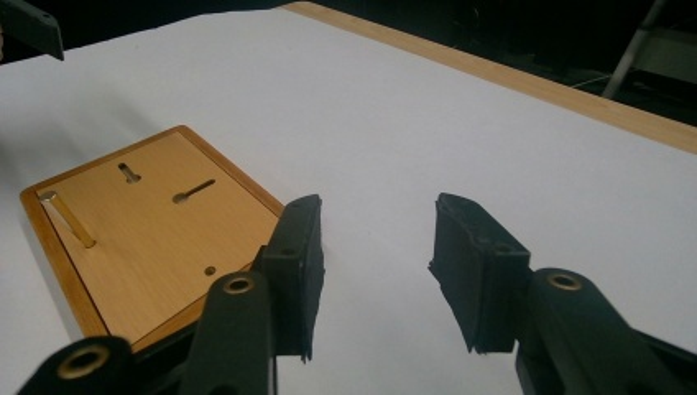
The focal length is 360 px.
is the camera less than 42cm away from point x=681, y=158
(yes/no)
yes
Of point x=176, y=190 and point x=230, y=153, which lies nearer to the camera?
point x=176, y=190
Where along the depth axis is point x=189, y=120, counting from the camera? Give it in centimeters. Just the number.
34
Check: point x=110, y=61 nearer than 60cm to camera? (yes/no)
yes
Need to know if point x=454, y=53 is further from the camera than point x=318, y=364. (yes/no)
yes
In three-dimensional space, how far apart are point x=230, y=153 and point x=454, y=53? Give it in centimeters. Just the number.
34
